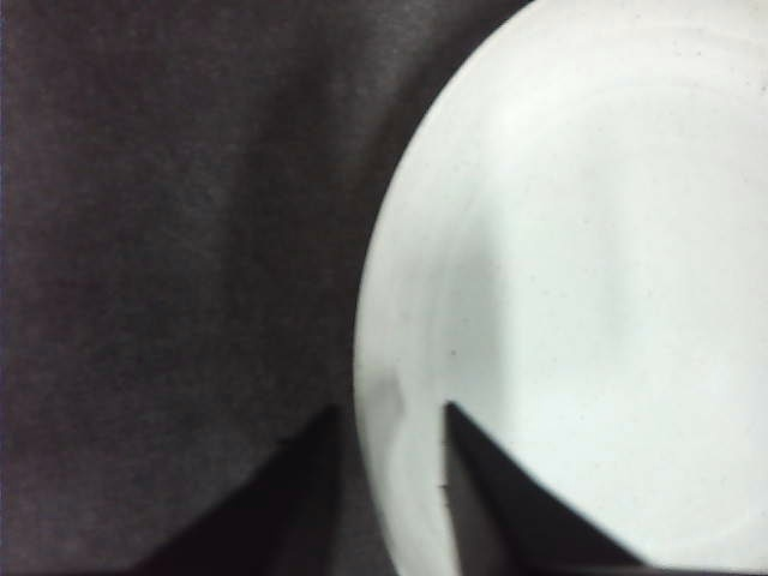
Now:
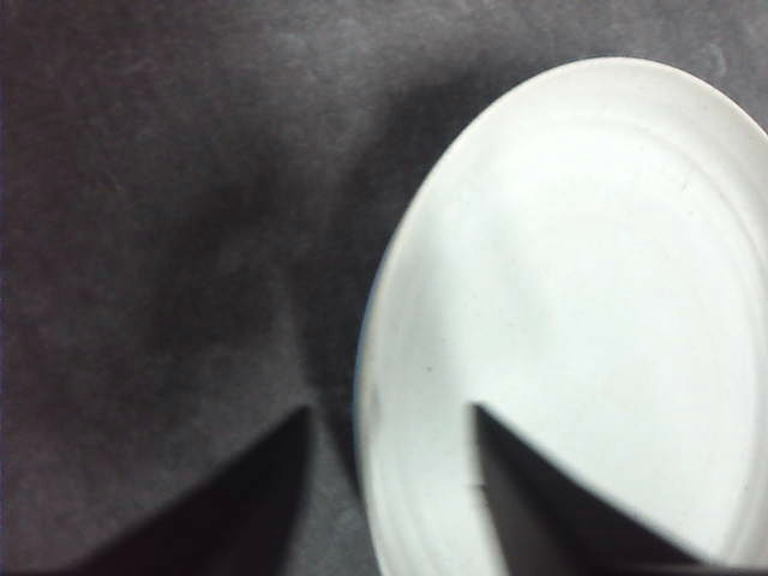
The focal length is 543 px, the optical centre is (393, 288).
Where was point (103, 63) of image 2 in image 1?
out of view
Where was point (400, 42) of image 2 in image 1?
out of view
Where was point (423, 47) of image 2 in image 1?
out of view
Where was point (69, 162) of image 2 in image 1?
out of view
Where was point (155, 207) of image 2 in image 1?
out of view
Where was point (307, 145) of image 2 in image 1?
out of view
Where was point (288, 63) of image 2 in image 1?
out of view
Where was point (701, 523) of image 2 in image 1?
out of view
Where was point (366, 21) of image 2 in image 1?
out of view
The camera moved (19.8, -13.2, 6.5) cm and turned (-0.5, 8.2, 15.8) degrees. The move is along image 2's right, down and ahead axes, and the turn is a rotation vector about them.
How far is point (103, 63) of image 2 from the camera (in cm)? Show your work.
Match in image 1: out of view, so can't triangulate
Estimated depth ≈ 14.8 cm
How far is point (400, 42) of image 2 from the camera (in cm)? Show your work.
Match in image 1: out of view, so can't triangulate
Estimated depth ≈ 18.1 cm
